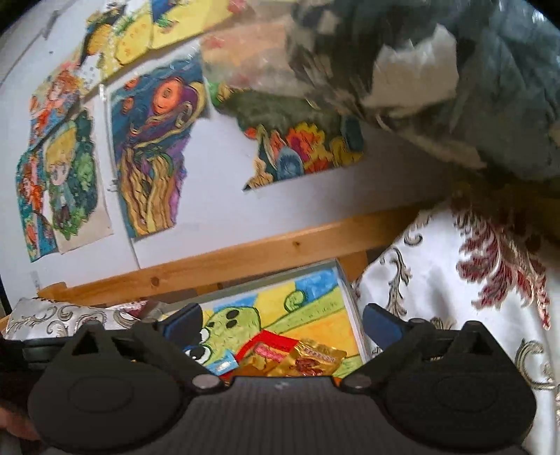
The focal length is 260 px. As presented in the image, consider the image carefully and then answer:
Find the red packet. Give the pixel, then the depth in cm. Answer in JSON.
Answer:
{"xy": [273, 341], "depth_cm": 32.2}

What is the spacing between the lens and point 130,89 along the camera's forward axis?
0.447 m

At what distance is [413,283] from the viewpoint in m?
0.260

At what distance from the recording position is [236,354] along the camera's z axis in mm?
299

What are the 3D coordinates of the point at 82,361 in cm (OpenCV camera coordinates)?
(-5.5, 3.3, 5.0)

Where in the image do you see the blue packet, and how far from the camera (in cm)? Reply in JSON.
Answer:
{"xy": [222, 364], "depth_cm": 27.4}

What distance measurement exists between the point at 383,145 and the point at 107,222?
622mm

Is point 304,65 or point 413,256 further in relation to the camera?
point 413,256

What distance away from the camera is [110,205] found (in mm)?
506

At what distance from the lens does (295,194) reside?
47.0 cm

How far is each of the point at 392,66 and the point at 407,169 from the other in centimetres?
30.6

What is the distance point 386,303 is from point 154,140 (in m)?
0.520

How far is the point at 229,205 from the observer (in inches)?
19.12

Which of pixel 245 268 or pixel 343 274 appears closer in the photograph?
pixel 343 274

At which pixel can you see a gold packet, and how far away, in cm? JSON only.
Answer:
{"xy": [315, 357], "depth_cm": 27.6}

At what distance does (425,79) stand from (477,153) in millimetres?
108

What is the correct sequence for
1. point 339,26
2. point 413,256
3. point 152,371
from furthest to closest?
point 413,256
point 339,26
point 152,371

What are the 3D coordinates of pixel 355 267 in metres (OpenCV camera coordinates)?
(0.119, 0.039, 0.412)

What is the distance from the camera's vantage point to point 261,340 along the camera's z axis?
0.327 metres

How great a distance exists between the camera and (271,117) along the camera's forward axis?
44.2 centimetres
